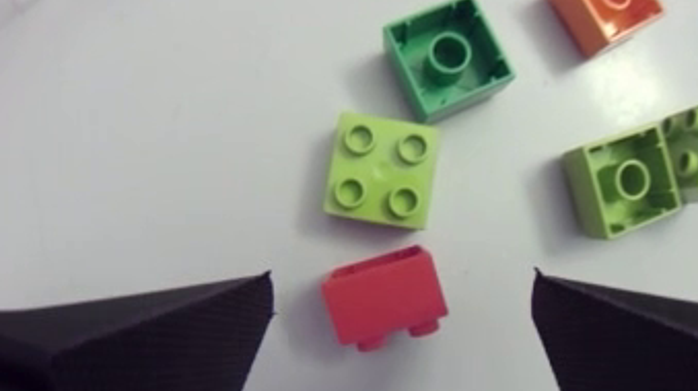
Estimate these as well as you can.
Input: What's the minimum gripper opening that fits around the lime brick @ column 386, row 167? Give it in mm. Roughly is fine.
Output: 31
Input: How far from the green brick @ column 451, row 56 is the red brick @ column 386, row 293? Give it in mm. Roughly is fine.
Output: 79
